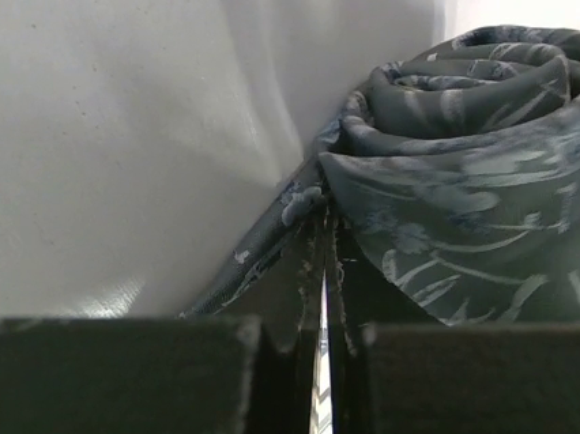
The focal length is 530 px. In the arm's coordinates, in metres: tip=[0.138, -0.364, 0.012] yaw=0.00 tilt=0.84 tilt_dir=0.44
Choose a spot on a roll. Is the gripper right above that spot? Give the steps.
Roll: pixel (489, 147)
Going straight down, the gripper lands at: (317, 218)
Gap right in the picture ≈ 0.005 m
Gap up in the picture ≈ 0.039 m
Picture right, in the arm's axes = (cos(yaw), sin(yaw)) = (cos(0.00), sin(0.00)) = (1.000, 0.000)
Picture up, in the arm's axes = (-sin(yaw), cos(yaw)) = (0.000, 1.000)
Move = gap right × picture right + gap up × picture up = 0.005 × (1.000, 0.000) + 0.039 × (0.000, 1.000) = (0.005, 0.039) m
Target = tip + move = (0.138, -0.364) + (0.005, 0.039) = (0.143, -0.325) m
Distance to move = √(0.005² + 0.039²) = 0.039 m
Lined up (within 0.02 m)? 0.039 ≥ 0.02, so no
